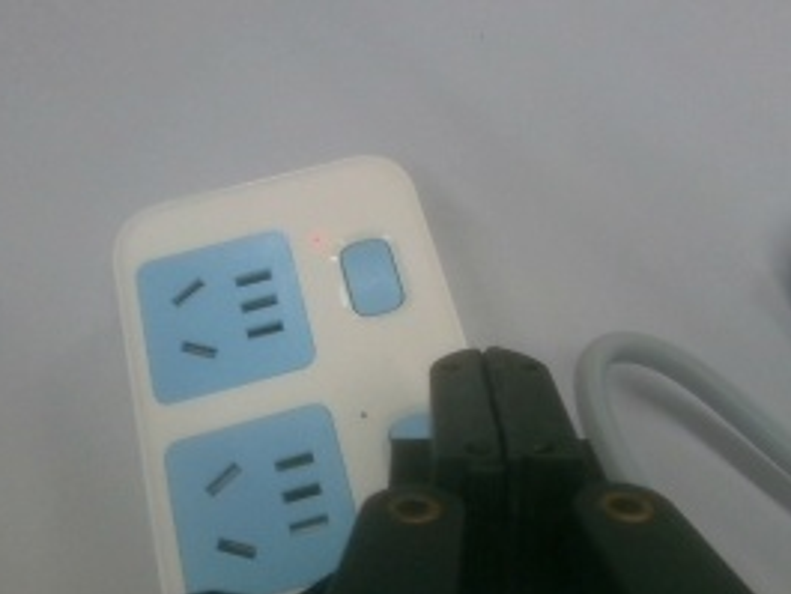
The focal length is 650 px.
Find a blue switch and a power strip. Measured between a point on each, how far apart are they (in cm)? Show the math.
Blue switch: at (377, 291), depth ≈ 14.2 cm
Power strip: at (288, 311), depth ≈ 14.0 cm
Gap in the image plane ≈ 2.0 cm
Depth gap = 14.2 - 14.0 = 0.2 cm
Total distance = √(gap in the image plane² + depth gap²) = √(2.0² + 0.2²) = 2.0 cm
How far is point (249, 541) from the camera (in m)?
0.124
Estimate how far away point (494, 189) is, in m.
0.183
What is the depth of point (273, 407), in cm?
13.3
